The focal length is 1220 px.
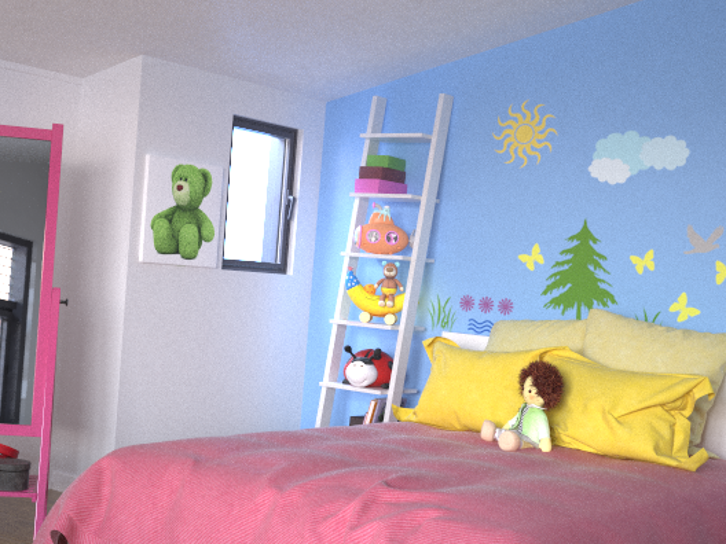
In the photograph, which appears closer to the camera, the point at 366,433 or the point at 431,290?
the point at 366,433

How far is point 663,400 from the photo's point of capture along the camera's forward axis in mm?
4160

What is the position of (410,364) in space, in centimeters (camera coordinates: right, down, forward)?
(22, 42, 556)

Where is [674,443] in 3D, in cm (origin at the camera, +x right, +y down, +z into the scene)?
(107, 59, 419)

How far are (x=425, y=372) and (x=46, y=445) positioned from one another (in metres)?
1.89

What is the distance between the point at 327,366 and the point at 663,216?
1608 mm

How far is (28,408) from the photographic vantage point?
4.33 meters

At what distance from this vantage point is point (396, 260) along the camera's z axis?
5.58 meters

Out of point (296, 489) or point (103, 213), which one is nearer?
point (296, 489)

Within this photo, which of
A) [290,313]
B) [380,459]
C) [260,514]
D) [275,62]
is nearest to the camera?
[260,514]

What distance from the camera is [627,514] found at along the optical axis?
3.41 meters

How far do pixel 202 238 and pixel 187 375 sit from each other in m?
0.60

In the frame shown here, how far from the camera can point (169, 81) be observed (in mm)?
5084

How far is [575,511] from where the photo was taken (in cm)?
326

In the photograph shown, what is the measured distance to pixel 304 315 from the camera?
590cm

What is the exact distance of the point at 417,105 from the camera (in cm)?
561

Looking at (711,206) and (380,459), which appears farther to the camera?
(711,206)

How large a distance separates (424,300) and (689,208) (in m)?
1.28

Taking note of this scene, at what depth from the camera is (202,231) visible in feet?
17.3

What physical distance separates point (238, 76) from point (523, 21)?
125cm

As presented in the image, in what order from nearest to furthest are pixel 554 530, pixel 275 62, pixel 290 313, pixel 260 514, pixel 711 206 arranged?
1. pixel 554 530
2. pixel 260 514
3. pixel 711 206
4. pixel 275 62
5. pixel 290 313

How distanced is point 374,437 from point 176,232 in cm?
143

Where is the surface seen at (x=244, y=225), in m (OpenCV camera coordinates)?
(-0.55, -0.21, 5.59)
